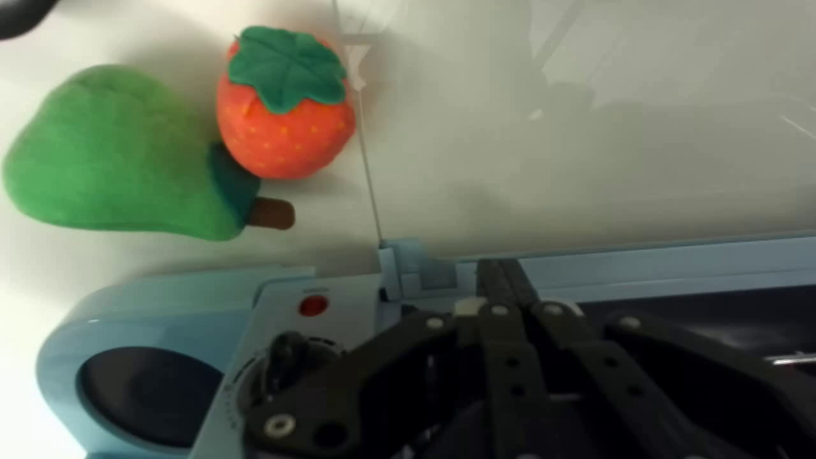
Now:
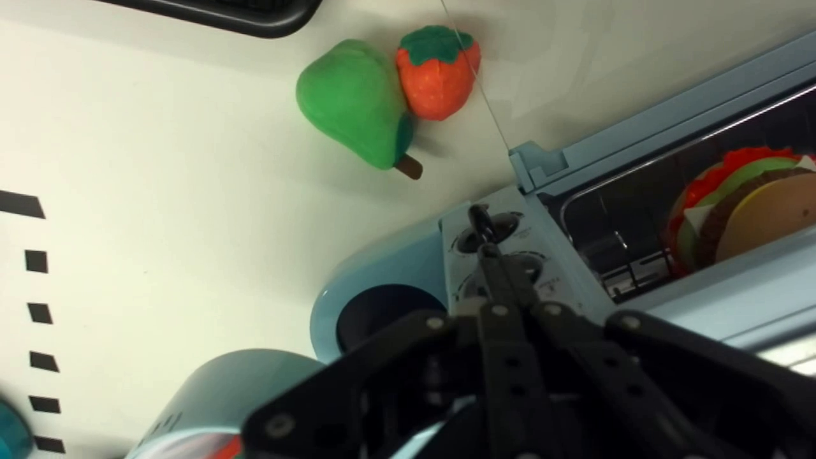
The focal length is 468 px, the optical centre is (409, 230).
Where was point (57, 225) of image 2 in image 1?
out of view
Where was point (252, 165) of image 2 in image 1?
out of view
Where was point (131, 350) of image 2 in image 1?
out of view
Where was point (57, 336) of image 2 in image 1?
out of view
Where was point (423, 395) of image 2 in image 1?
on the gripper
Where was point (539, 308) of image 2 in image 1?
on the gripper
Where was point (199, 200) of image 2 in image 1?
out of view
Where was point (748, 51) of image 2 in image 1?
[674, 224]
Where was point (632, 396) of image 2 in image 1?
on the gripper
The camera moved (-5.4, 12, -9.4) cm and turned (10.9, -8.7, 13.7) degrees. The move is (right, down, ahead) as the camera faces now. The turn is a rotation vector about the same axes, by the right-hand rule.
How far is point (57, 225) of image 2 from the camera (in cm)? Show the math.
Match in image 1: out of view, so can't triangulate
Estimated depth: about 37.4 cm
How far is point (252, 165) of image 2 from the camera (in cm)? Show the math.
Match in image 1: out of view, so can't triangulate
Estimated depth: about 34.8 cm
